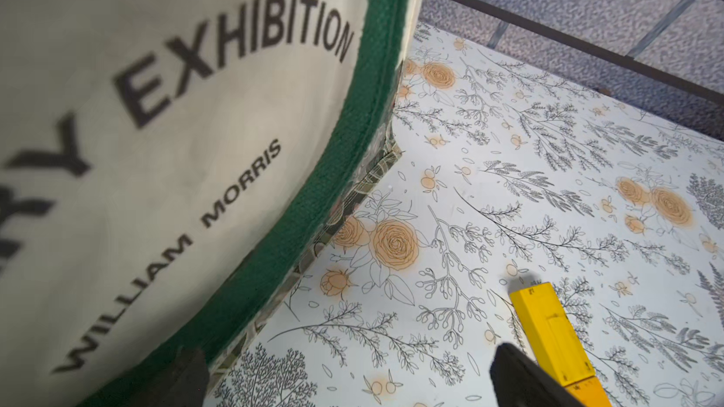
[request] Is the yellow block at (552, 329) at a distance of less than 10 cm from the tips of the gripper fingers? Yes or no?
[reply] No.
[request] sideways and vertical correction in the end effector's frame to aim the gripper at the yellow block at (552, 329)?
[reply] Right 14.4 cm; down 8.6 cm.
